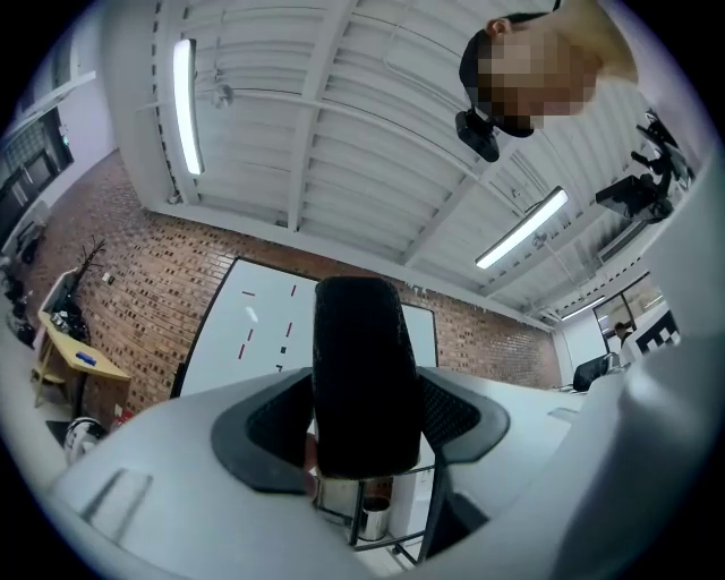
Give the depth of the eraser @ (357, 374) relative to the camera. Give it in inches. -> 3.3 in
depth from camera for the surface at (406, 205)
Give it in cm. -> 173.8 cm
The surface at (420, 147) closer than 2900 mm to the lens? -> Yes
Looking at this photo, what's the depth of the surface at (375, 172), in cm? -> 146.9 cm
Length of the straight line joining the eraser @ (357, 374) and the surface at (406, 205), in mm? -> 1969 mm
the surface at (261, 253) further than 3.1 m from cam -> No
